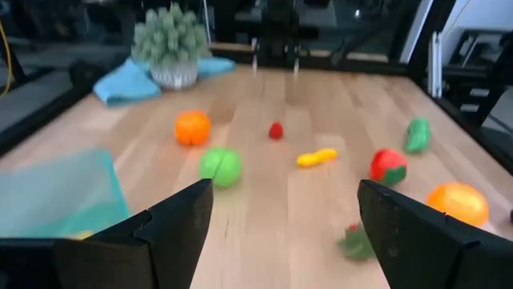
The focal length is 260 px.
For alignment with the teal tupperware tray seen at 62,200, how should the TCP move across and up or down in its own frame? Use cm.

Left: 22.8 centimetres, down: 9.7 centimetres

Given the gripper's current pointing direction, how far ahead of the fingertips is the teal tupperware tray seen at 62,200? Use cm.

Around 15.0 centimetres

